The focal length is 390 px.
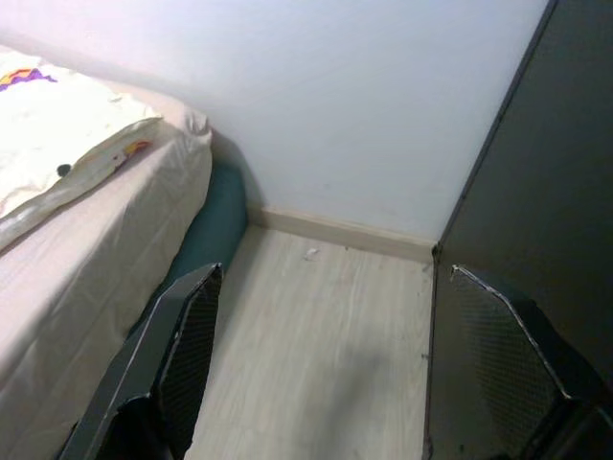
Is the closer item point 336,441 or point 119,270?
point 119,270

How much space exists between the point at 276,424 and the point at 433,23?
2.325 feet

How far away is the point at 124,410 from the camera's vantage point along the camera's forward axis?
62 mm

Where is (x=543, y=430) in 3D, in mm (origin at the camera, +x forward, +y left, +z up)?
(70, -43, -36)

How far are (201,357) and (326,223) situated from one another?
0.852 meters

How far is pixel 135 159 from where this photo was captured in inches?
23.81

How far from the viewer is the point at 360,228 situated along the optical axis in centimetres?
91.8

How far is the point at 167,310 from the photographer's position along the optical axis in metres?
0.082

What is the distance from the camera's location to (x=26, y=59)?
634 millimetres

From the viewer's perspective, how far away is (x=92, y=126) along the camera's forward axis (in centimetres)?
55.2

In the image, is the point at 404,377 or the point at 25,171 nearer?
the point at 25,171

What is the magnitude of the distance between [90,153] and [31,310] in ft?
0.719

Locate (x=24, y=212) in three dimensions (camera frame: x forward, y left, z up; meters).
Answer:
(0.491, 0.356, 0.021)

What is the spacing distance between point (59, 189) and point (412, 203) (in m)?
0.629

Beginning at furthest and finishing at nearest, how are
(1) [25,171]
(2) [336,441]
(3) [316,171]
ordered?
(3) [316,171] > (2) [336,441] > (1) [25,171]

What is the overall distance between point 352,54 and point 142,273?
0.473 metres

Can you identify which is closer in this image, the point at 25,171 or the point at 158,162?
the point at 25,171

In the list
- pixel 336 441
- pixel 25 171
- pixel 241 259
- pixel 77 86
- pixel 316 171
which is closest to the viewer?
pixel 25 171

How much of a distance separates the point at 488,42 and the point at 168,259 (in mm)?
597

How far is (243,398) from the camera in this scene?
746 millimetres

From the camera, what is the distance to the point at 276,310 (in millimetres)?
870

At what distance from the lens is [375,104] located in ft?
2.187

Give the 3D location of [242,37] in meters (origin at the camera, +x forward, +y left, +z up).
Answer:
(0.637, 0.105, 0.313)
